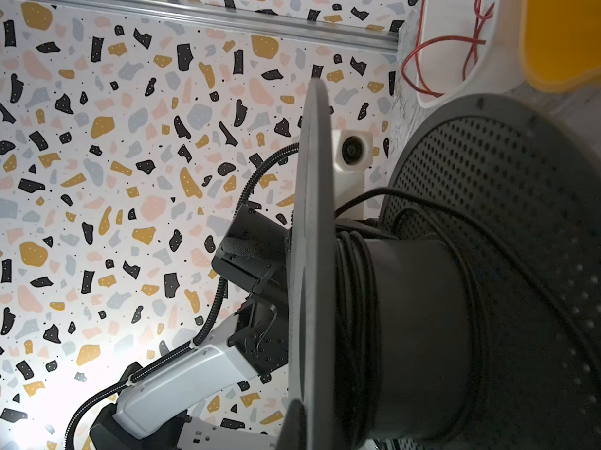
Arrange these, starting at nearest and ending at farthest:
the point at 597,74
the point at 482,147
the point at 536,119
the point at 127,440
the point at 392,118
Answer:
the point at 536,119 < the point at 482,147 < the point at 597,74 < the point at 127,440 < the point at 392,118

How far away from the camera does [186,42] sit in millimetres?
773

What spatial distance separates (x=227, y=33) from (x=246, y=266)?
2.154 feet

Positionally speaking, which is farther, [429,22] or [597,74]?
[429,22]

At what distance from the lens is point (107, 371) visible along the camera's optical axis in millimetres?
797

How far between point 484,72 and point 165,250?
2.387 ft

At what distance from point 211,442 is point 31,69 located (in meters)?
0.850

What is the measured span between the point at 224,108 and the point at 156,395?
60.6 centimetres

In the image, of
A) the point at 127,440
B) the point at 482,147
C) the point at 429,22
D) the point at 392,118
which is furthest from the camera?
the point at 392,118

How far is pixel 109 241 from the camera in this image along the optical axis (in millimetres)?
795

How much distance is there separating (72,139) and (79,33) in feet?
0.730

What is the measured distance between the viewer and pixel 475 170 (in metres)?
0.128

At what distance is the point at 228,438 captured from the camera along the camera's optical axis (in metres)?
0.420

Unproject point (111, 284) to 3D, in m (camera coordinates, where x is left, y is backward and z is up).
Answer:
(0.447, -0.797, -0.132)

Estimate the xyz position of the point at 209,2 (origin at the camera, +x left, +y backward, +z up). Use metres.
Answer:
(0.196, -0.730, 0.457)

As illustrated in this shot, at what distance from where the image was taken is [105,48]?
76.9cm

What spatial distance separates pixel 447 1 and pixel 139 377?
561 millimetres

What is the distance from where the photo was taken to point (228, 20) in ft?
2.462

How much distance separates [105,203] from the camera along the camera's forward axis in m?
0.793

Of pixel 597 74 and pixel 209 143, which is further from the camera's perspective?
pixel 209 143

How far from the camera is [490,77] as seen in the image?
29.7cm

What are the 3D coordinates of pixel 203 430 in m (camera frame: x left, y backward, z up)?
(0.122, -0.420, -0.245)

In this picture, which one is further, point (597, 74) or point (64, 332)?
point (64, 332)
